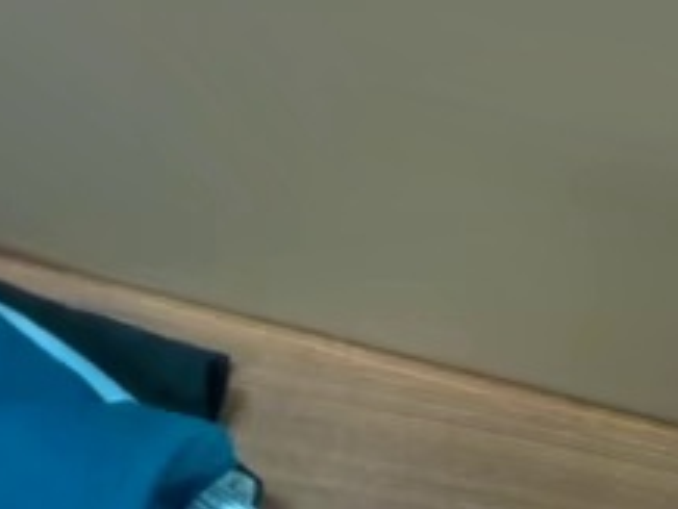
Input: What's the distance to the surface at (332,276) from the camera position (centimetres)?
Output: 55.7 cm
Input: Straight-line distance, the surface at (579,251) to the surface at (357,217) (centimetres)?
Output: 11.0 cm
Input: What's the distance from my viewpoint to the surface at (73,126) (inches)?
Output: 20.4 in
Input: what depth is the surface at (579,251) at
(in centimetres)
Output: 48.7 cm
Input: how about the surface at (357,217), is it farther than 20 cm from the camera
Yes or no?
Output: yes
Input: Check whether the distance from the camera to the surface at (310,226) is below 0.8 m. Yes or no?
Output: yes
